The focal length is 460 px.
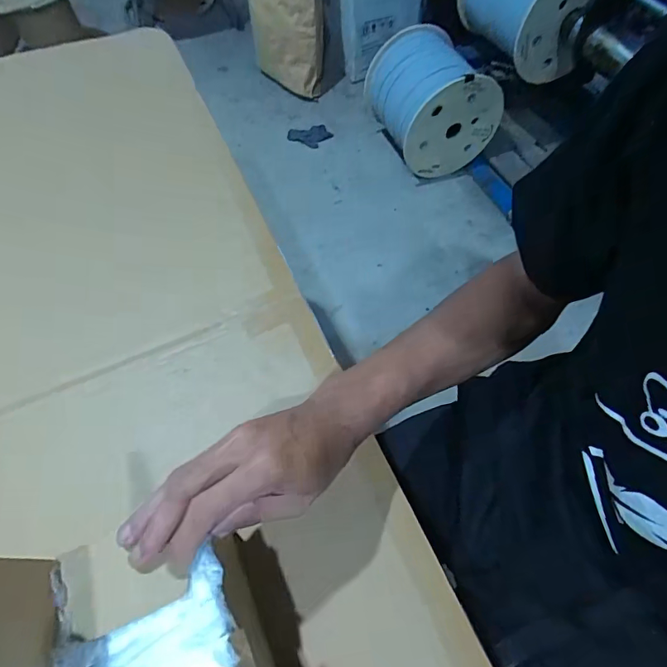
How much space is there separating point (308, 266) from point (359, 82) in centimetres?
94.9

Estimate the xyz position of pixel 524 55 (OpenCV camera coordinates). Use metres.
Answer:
(0.562, -0.821, 1.364)

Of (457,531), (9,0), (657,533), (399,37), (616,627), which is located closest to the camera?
(657,533)

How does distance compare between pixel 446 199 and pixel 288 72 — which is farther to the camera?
pixel 288 72

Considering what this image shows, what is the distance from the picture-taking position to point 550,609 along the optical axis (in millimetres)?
390

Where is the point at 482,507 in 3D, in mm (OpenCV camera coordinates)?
(147, 173, 459)

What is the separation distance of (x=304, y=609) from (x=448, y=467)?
0.682 ft

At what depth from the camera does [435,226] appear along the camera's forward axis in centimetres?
151.1

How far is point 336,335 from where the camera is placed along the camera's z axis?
126.1cm

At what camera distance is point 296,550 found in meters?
0.373

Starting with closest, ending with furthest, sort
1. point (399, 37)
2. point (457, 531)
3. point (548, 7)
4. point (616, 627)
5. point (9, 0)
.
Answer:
1. point (616, 627)
2. point (457, 531)
3. point (548, 7)
4. point (399, 37)
5. point (9, 0)

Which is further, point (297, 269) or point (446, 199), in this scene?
point (446, 199)

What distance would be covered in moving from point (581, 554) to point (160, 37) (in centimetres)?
87.8

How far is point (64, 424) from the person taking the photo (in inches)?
18.33

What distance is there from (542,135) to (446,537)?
1529 millimetres

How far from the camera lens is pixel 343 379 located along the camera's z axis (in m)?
0.359

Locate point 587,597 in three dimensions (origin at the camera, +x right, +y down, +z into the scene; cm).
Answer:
(20.2, 21.1, 36.8)

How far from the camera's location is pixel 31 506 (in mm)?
459

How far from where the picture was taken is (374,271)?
1421 mm

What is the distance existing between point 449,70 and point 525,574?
1.402 m

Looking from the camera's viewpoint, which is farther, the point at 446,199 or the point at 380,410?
the point at 446,199

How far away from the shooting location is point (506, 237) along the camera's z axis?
1454mm

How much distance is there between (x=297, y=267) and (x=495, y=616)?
106.0 centimetres
